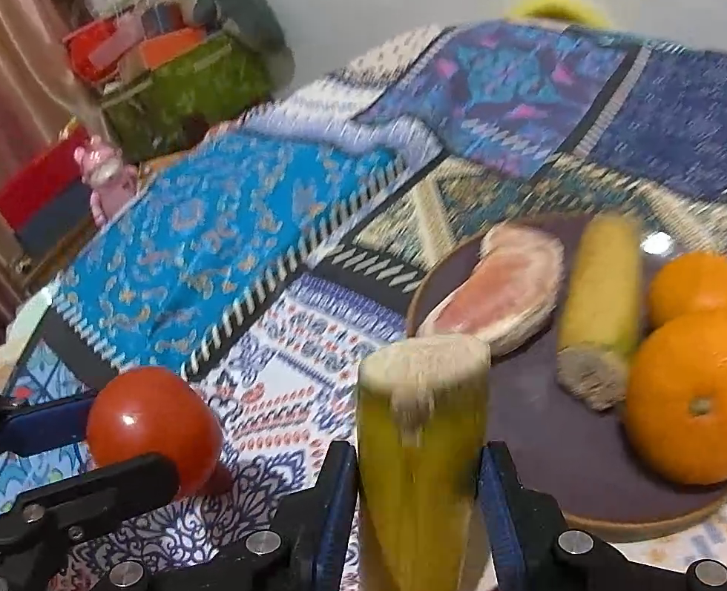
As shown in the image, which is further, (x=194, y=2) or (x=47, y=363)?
(x=194, y=2)

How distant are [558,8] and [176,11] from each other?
3.754 ft

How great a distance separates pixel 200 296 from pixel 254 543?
0.254 m

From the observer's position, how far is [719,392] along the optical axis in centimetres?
11.7

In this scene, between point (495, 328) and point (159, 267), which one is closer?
point (495, 328)

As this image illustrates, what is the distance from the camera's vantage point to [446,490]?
3.95 inches

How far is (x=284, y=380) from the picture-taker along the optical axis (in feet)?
0.799

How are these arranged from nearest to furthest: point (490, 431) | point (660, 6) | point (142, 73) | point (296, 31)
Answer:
point (490, 431) < point (660, 6) < point (142, 73) < point (296, 31)

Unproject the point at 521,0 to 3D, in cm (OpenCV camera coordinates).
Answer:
(39.1, -80.9, 99.8)

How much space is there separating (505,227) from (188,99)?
132.5 centimetres

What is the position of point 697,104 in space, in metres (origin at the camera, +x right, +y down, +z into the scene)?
(0.316, -0.200, 0.333)

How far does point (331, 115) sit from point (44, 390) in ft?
1.180

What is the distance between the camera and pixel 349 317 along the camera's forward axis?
25.8 centimetres

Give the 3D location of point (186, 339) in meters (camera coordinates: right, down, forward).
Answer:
(-0.115, 0.026, 0.280)

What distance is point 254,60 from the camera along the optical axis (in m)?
1.433

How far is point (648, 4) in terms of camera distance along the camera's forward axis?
82.2 centimetres

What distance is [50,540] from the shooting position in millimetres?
83

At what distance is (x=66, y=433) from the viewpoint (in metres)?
0.140

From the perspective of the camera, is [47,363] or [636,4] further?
[636,4]

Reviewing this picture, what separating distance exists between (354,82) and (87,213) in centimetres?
72.9

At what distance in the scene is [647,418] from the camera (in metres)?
0.136

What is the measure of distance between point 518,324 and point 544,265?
4.1cm

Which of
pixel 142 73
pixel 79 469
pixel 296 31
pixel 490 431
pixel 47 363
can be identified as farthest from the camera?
pixel 296 31
